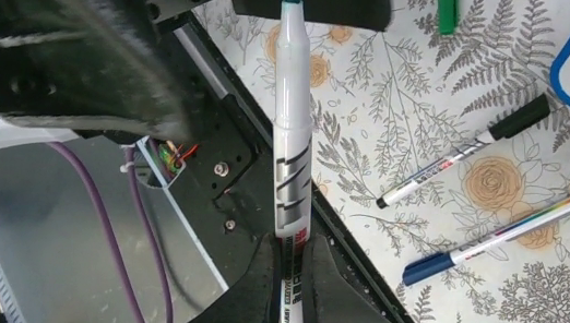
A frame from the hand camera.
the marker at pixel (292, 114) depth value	4.6 inches
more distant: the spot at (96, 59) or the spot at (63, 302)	the spot at (63, 302)
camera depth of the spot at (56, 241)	24.4 inches
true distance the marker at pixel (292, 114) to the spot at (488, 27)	10.9 inches
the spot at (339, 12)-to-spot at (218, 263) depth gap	12.7 inches
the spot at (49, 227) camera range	24.7 inches
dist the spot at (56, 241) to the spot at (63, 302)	3.2 inches
